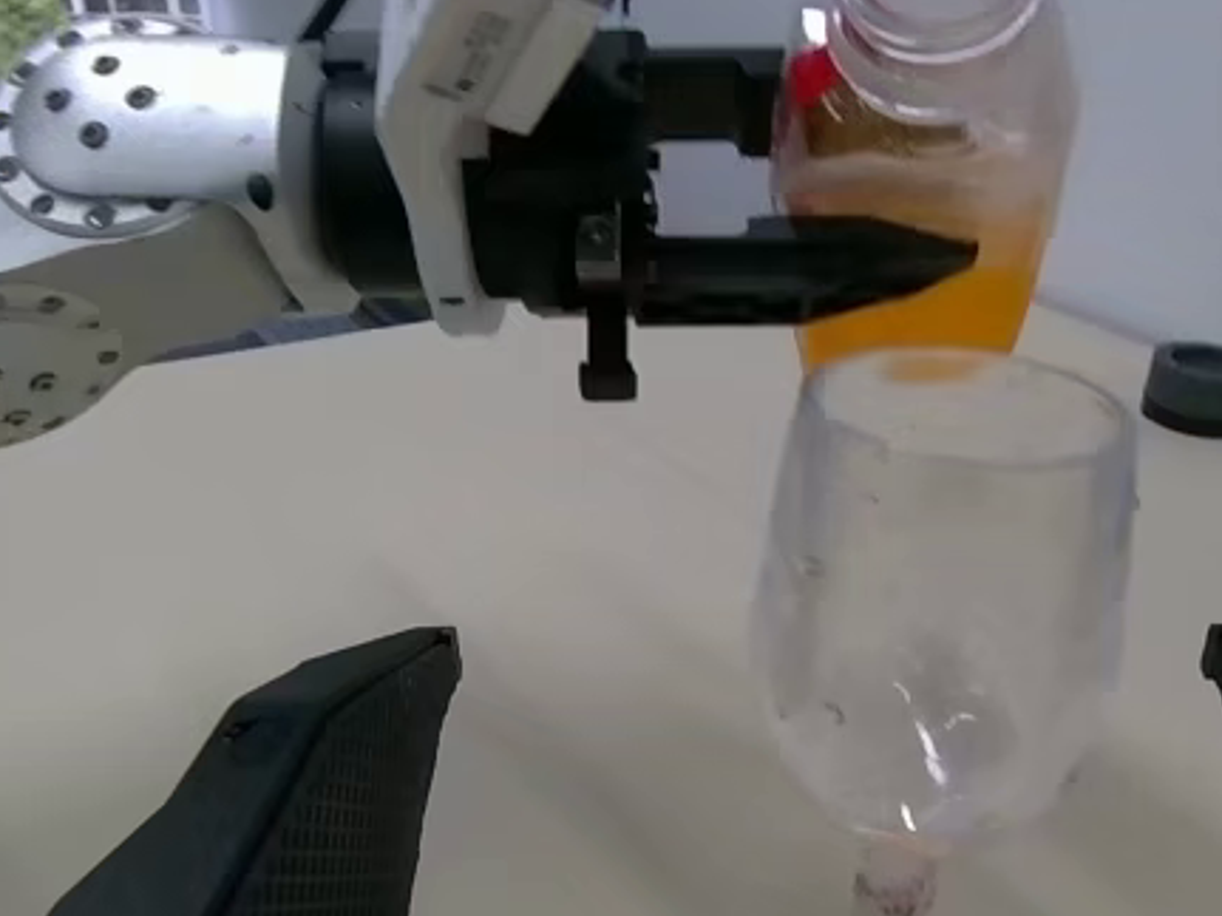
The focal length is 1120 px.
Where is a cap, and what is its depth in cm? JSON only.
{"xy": [1203, 387], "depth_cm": 64.1}
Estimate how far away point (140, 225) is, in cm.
24.0
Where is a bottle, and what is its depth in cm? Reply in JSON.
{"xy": [925, 100], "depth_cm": 23.3}
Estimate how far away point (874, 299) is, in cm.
25.5
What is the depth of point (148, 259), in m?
0.24
